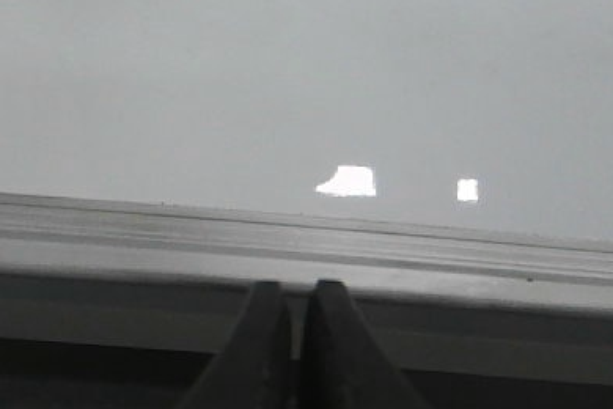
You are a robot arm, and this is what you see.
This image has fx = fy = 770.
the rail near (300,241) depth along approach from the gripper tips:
74 mm
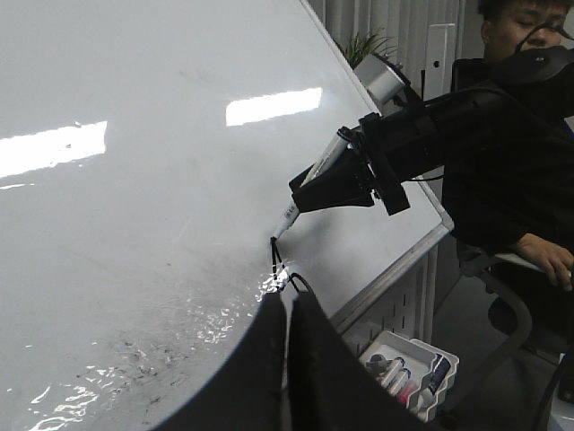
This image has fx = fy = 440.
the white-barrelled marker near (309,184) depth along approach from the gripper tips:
290 mm
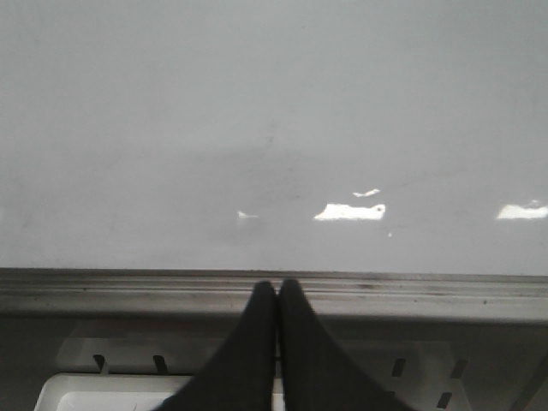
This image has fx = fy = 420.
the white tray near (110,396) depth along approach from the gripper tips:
129 mm
